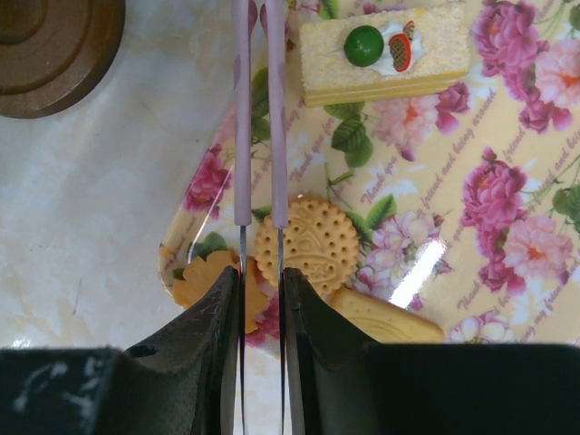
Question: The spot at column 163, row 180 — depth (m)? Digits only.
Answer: 0.197

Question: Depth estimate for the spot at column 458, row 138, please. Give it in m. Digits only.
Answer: 0.185

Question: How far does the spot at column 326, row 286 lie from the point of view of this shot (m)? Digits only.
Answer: 0.183

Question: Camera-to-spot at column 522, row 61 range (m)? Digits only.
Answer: 0.181

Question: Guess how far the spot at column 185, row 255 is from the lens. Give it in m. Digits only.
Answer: 0.194

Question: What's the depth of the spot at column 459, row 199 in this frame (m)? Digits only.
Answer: 0.188

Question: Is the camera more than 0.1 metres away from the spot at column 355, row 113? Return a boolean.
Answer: true

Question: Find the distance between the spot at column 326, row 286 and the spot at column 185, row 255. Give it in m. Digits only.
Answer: 0.071

